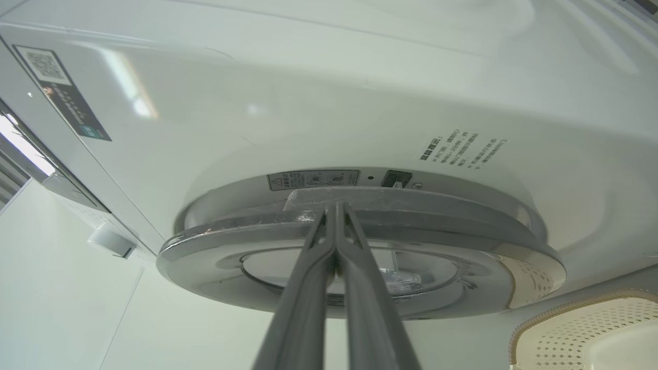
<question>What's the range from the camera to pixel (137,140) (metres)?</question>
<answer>0.185</answer>
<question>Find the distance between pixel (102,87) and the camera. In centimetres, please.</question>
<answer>15.2</answer>
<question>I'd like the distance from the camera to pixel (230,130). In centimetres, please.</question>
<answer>16.2</answer>
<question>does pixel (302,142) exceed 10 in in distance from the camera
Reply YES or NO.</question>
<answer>NO.</answer>
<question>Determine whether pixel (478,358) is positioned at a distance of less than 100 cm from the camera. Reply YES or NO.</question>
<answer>YES.</answer>
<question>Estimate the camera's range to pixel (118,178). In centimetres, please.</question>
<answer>22.4</answer>
